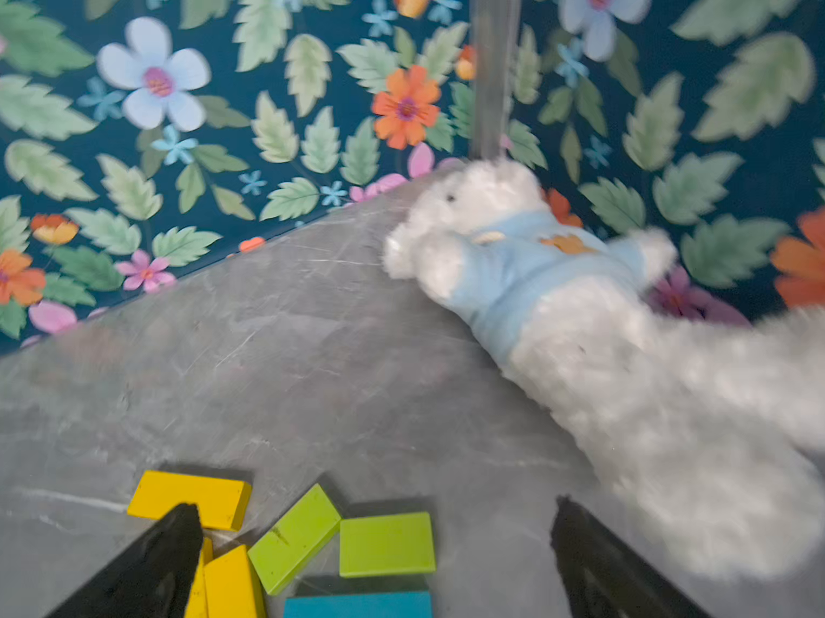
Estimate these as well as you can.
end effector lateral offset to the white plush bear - right 12 cm
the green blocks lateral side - right
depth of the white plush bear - 19 cm
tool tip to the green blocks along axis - 9 cm
